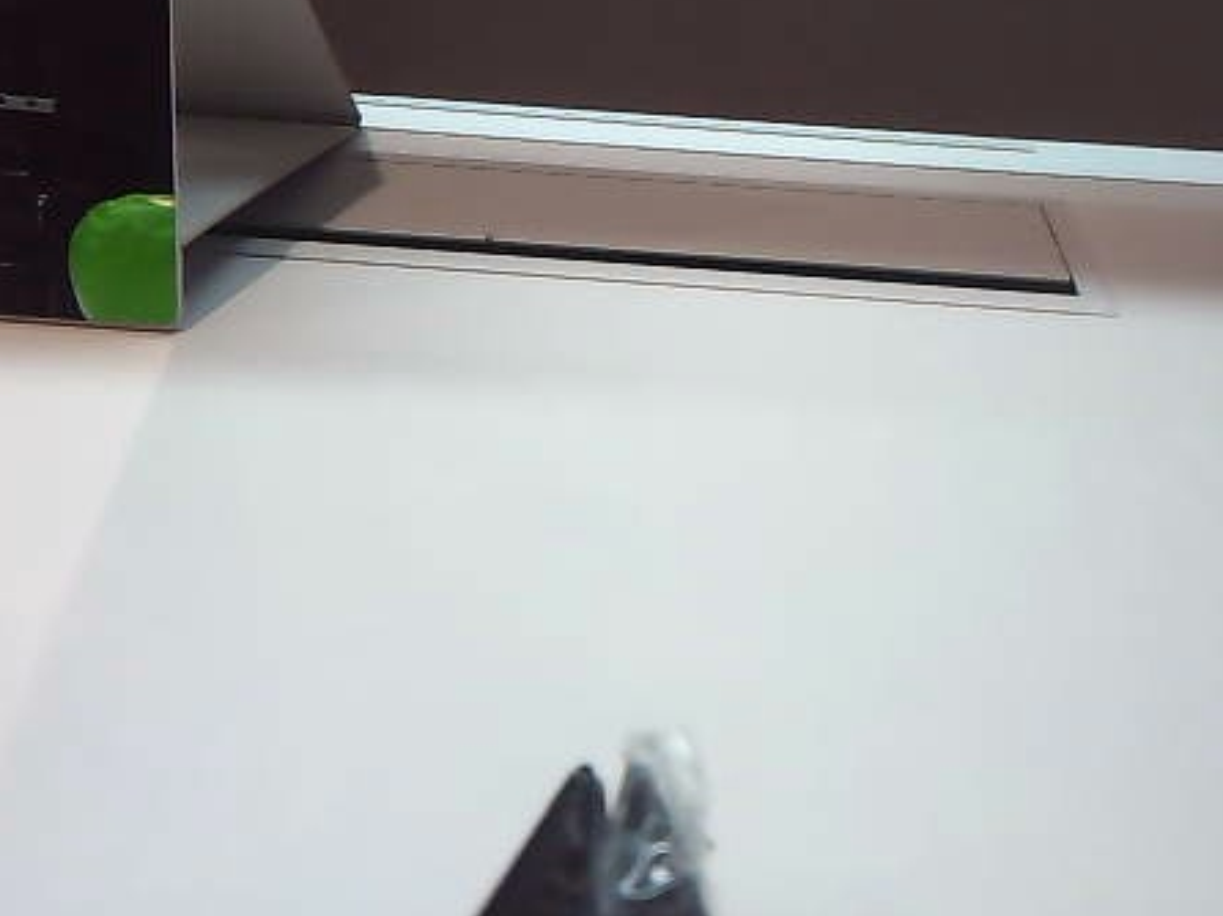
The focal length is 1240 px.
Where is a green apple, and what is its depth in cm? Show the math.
Location: (124, 253)
Edges: (123, 196), (123, 322)
Span in pixels = 322 - 196 = 126 px
Actual span ≈ 4.6 cm
Distance from the camera = focal length × actual span / span in pixels = 1240 × 4.6 / 126 = 45.3 cm
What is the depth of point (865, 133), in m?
0.641
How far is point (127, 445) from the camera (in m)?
0.393
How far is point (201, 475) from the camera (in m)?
0.381
